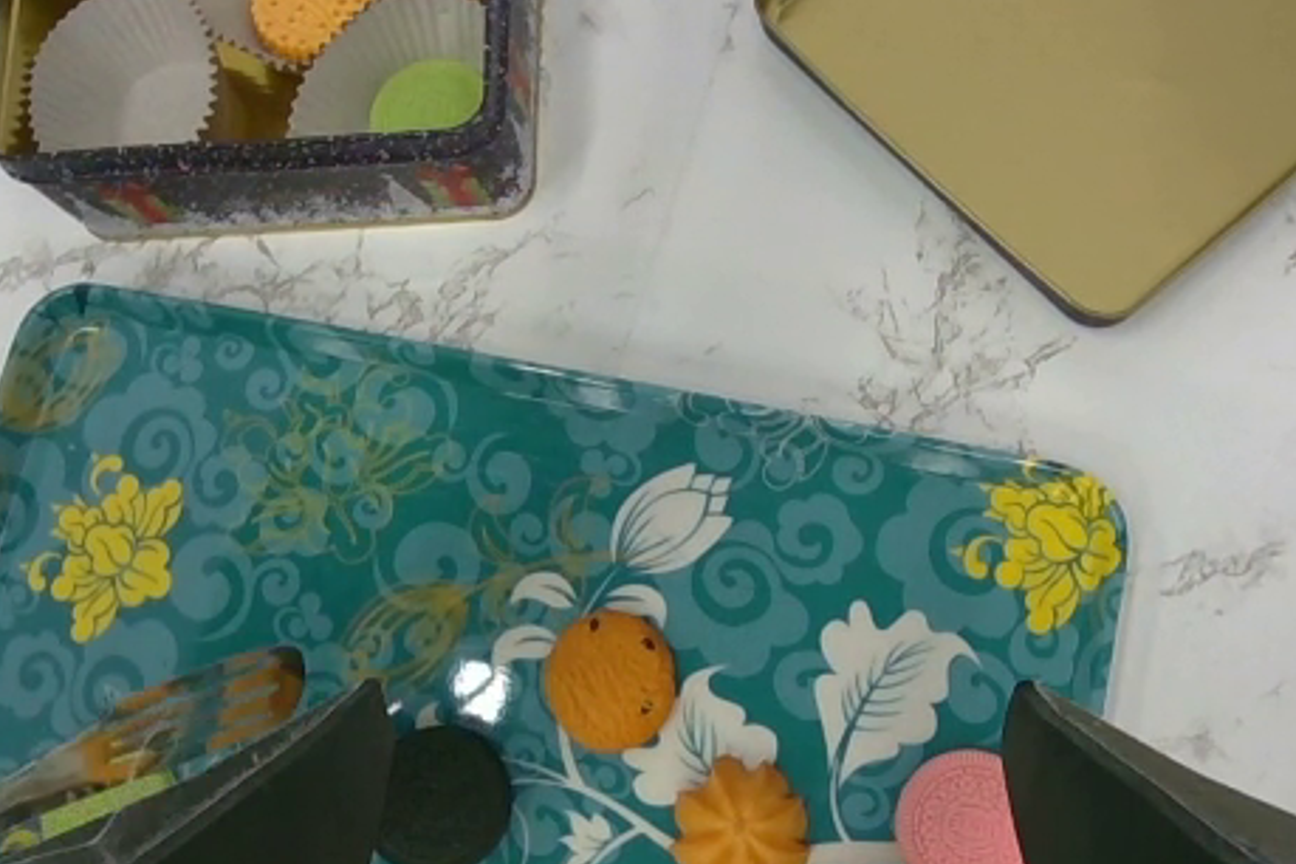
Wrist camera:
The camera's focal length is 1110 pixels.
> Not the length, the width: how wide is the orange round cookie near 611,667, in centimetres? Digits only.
4.2
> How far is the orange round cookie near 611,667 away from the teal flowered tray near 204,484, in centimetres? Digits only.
15.7
